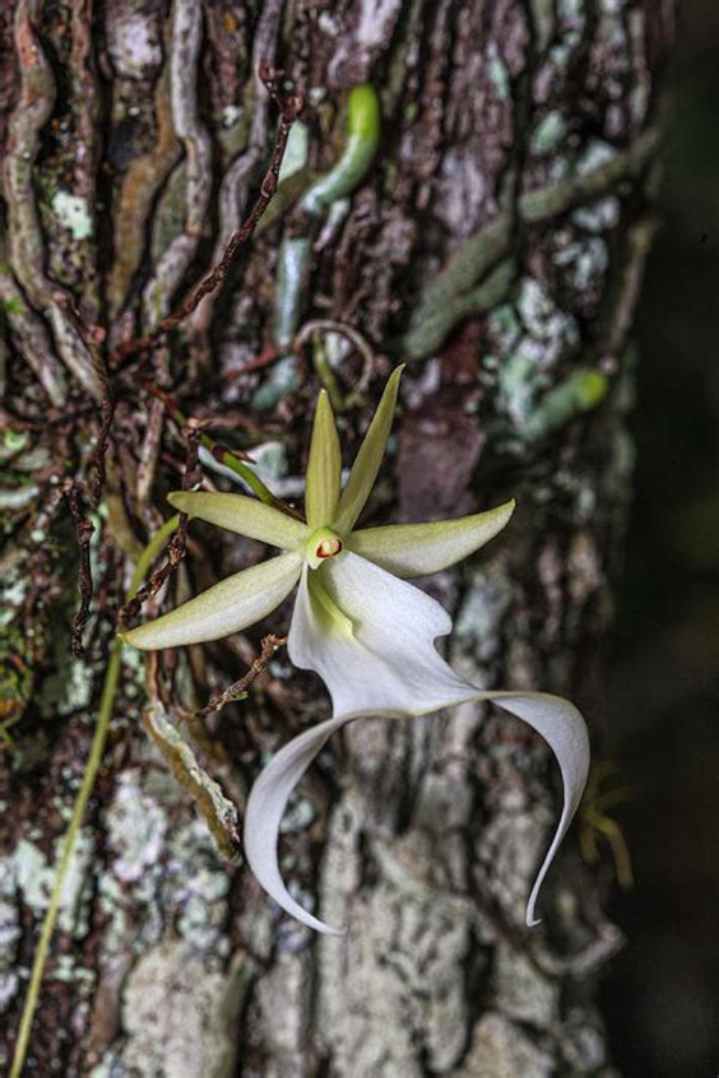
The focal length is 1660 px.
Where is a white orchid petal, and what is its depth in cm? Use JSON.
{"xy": [311, 743], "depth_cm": 32.3}
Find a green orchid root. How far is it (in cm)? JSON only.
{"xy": [304, 244], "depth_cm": 42.0}
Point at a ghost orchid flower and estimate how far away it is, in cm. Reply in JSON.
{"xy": [355, 626], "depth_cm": 35.8}
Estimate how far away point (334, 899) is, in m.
0.459
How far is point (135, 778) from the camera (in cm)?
42.9
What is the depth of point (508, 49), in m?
0.433
